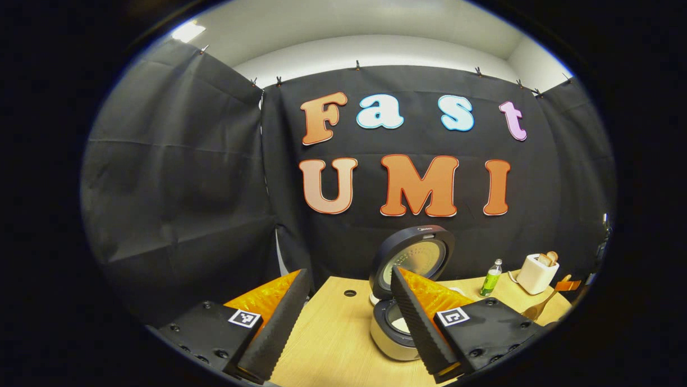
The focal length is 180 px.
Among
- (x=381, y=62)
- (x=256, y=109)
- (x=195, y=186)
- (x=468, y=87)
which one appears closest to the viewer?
(x=195, y=186)

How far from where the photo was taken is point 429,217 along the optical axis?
29.64 inches

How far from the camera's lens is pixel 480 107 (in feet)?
2.090

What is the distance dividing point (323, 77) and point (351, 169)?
0.703 meters

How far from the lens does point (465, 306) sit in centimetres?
6.1

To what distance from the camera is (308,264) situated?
1.067 m

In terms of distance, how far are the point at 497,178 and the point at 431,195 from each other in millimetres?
386

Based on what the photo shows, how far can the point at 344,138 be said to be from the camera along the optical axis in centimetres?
85.4

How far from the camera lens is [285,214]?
3.333 feet

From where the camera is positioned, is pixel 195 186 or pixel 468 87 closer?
pixel 195 186

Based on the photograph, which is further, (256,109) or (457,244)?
(256,109)

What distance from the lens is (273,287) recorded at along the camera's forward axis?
0.105m

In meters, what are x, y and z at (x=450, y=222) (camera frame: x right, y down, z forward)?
(0.499, 0.154, 0.723)

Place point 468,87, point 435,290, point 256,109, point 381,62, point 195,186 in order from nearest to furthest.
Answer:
point 435,290
point 195,186
point 468,87
point 381,62
point 256,109

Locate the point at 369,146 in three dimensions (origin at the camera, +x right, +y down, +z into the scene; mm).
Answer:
(121, -252, 821)

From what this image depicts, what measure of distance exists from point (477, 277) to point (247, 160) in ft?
4.750

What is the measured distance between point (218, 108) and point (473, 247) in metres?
1.480

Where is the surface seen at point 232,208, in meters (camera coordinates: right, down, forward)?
(-0.521, 0.080, 0.726)

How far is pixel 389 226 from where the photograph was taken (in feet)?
2.666

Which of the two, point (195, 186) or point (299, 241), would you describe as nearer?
point (195, 186)

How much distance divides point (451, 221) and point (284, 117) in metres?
1.128

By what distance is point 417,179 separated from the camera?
75.8cm

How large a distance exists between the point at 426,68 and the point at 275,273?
1679 mm
